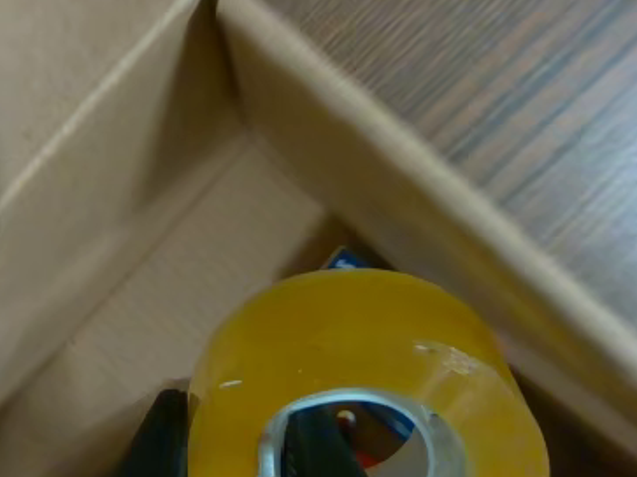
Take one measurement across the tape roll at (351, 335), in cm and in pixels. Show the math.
Physical size ≈ 4.8 cm
Edges: (192, 399), (522, 399)
Size in pixels = 522 - 192 = 330 px
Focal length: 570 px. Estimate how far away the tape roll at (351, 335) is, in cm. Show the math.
Depth = focal length * physical size / size in pixels = 570 * 4.8 / 330 = 8.3 cm
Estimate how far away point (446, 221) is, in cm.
7.4
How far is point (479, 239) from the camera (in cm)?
6.9
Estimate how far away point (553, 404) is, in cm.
14.1
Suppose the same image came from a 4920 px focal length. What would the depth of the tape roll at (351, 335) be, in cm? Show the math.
Depth = focal length * physical size / size in pixels = 4920 * 4.8 / 330 = 71.6 cm
